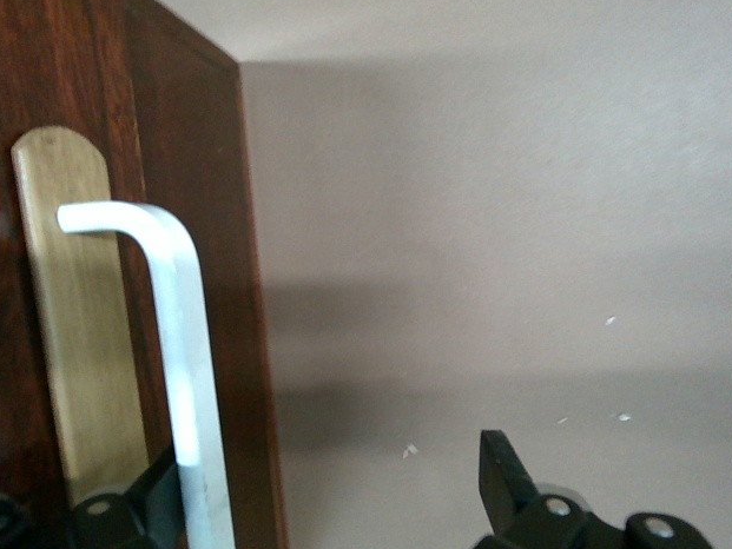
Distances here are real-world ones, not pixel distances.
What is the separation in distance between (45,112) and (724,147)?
0.282m

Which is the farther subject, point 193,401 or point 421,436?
point 421,436

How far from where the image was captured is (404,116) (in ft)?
0.830

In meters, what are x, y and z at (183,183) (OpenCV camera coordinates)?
(-0.081, -0.040, 0.204)

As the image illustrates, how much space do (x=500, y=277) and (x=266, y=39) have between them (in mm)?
190

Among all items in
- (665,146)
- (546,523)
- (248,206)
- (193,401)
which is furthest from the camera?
(248,206)

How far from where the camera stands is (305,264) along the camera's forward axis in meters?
0.276

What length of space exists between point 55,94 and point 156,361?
0.087 metres

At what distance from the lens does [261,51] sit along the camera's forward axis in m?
0.265

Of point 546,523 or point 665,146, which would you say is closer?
point 546,523

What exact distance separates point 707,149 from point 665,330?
94mm

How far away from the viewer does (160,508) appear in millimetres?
117

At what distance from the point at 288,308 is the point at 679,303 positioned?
0.217 m

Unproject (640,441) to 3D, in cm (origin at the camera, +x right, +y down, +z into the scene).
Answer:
(15.2, 9.2, 24.6)

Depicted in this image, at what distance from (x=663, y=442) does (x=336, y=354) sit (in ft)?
0.620

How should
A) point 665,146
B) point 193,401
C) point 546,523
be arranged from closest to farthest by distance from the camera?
1. point 546,523
2. point 193,401
3. point 665,146

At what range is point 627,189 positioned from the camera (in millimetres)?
233

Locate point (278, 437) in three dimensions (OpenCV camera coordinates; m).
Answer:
(-0.057, 0.106, 0.295)

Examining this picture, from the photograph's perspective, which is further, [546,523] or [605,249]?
[605,249]

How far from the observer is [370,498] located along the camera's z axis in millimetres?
286

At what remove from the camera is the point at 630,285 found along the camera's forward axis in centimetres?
23.8

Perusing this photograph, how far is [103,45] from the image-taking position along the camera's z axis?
148 mm

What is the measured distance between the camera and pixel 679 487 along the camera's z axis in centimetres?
24.5
